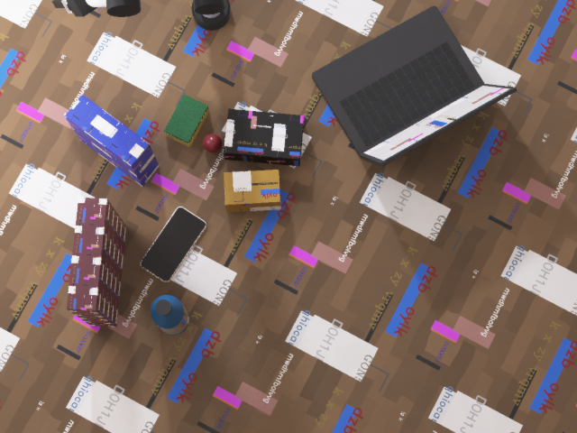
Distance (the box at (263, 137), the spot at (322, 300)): 1 foot
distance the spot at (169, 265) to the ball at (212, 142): 1 foot
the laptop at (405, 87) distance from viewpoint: 9 feet
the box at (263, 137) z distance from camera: 9 feet
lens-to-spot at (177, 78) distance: 9 feet
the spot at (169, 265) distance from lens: 9 feet
